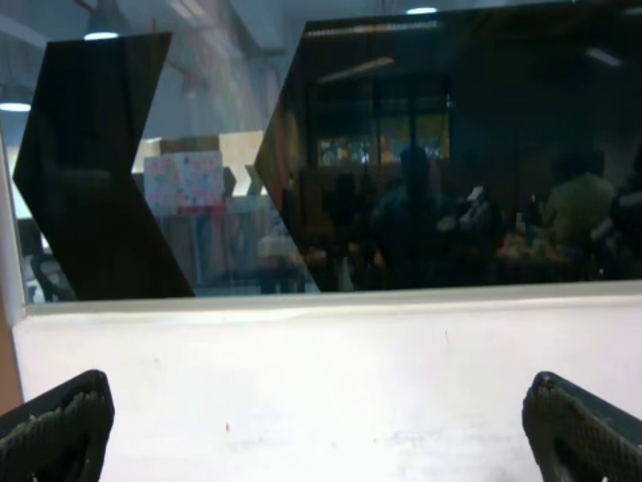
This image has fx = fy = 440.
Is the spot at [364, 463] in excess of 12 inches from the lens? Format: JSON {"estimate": true}
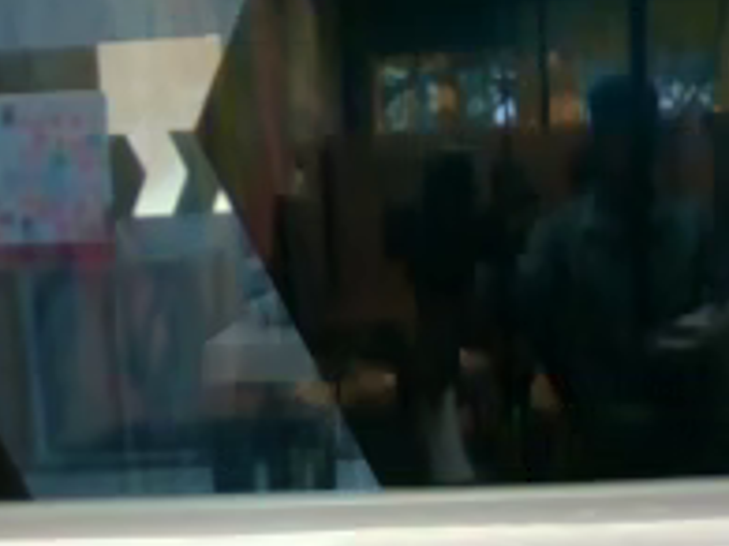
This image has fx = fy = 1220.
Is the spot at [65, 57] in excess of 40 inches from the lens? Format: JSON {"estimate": false}
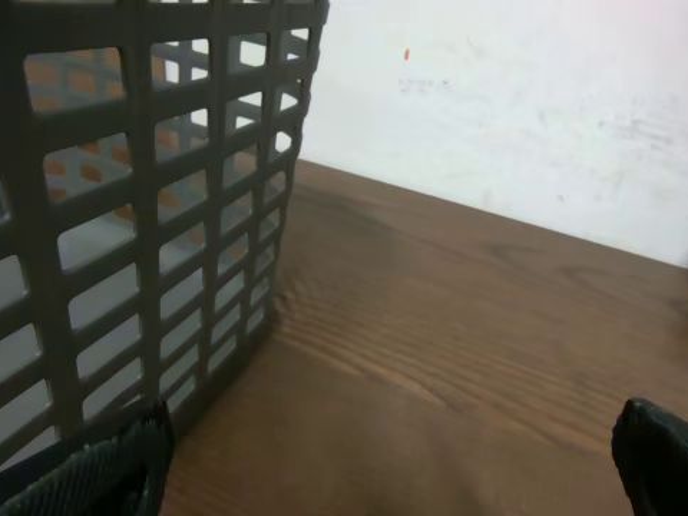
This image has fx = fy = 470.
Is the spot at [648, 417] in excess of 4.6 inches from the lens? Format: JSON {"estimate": false}
